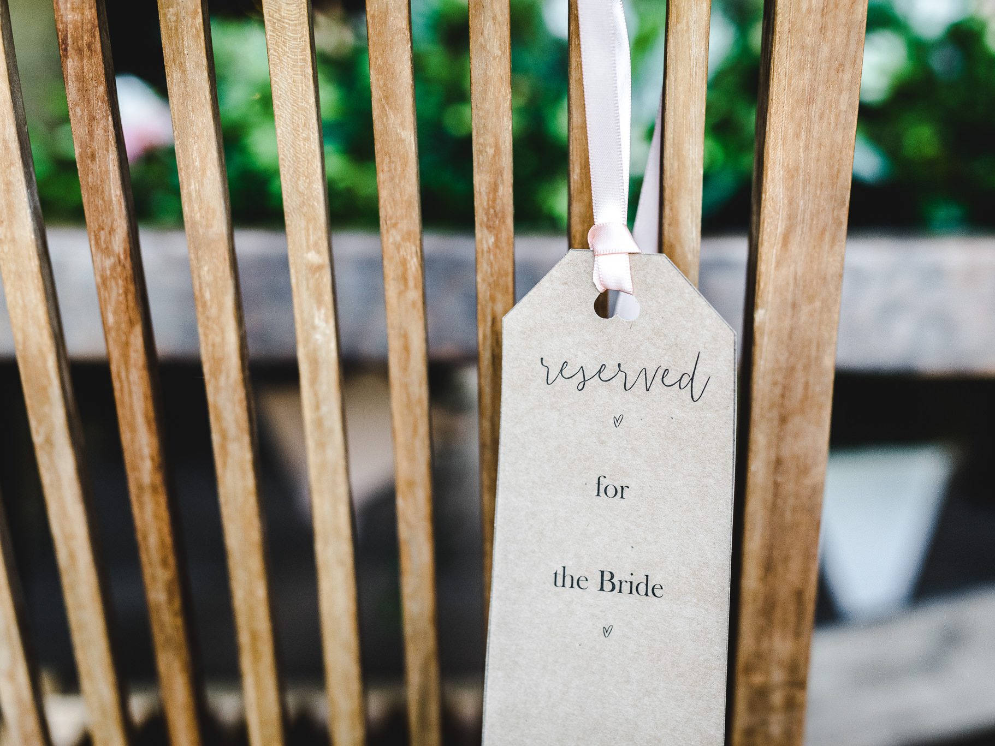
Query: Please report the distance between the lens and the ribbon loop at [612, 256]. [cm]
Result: roughly 18.5 centimeters
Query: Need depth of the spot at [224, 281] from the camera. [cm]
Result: roughly 21.3 centimeters
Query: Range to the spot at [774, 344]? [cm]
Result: roughly 20.6 centimeters
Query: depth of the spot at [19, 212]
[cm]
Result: roughly 21.4 centimeters
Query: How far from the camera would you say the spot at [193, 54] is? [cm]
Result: roughly 20.0 centimeters
